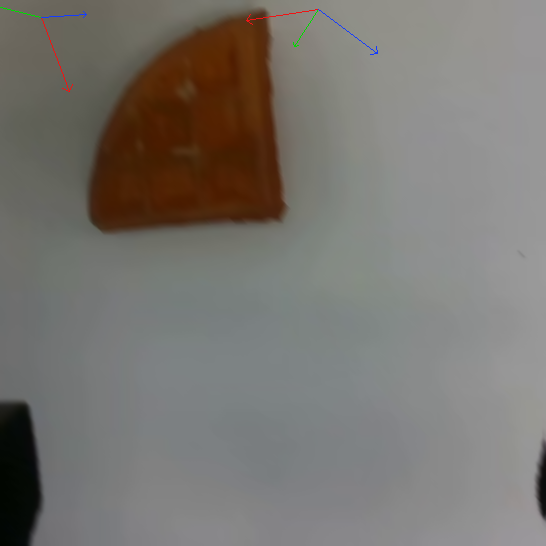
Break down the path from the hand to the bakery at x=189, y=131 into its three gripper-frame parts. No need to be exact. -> Left: 4cm, up: 2cm and forward: 19cm
